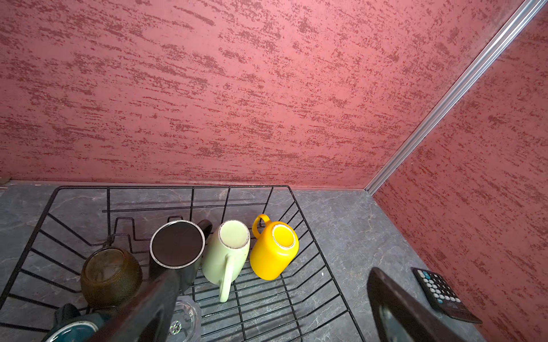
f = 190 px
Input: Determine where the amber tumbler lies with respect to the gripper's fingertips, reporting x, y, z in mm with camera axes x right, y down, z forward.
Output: [-216, 84, 163]
